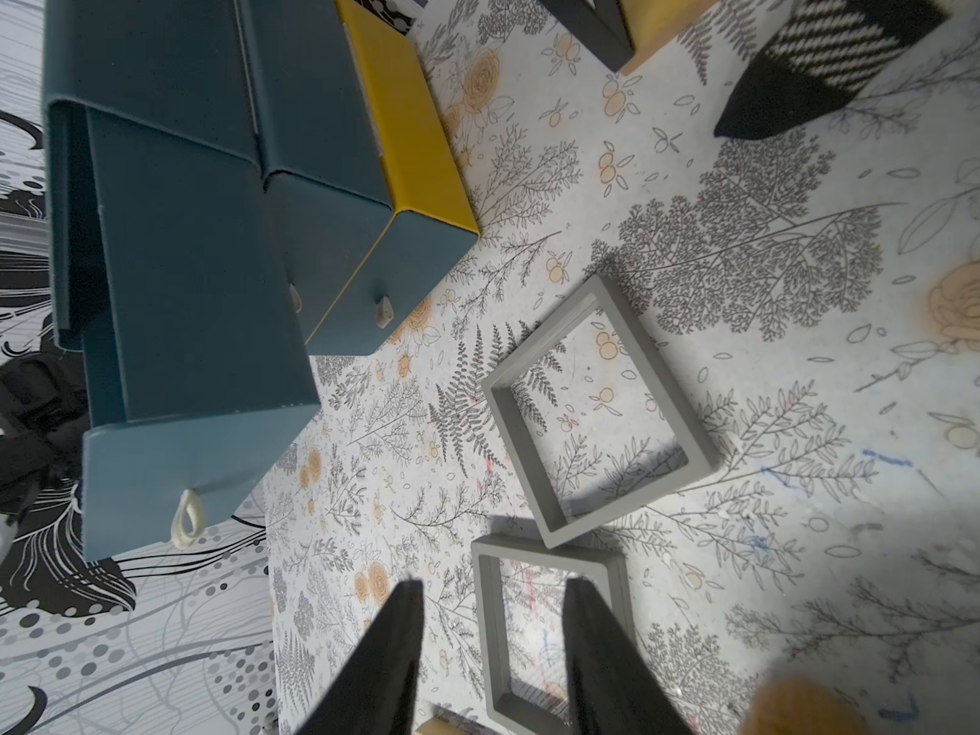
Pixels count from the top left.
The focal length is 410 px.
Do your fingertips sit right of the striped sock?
Nope
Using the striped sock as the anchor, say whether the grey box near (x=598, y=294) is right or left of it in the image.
Left
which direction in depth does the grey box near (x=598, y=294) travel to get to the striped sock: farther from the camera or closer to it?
Closer
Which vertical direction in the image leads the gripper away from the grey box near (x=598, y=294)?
Down
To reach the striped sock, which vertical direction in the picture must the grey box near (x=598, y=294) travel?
Up
